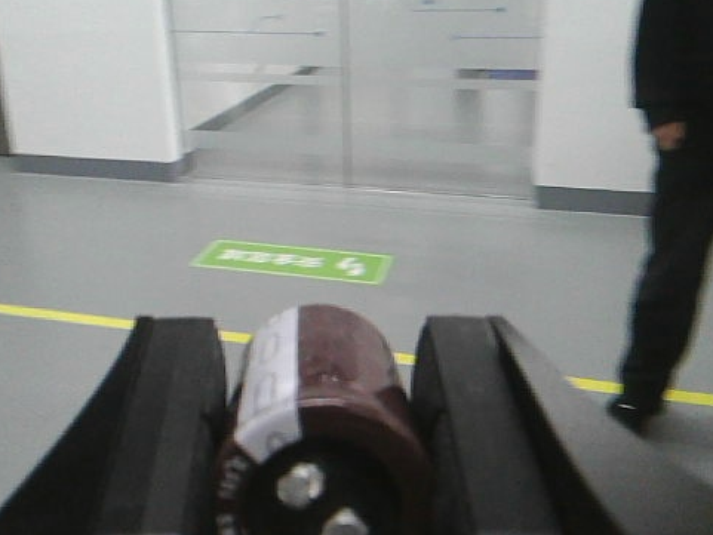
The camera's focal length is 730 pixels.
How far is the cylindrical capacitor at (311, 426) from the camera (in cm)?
8.8
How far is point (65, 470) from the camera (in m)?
0.078
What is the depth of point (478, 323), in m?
0.103
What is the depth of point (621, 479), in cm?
7.2
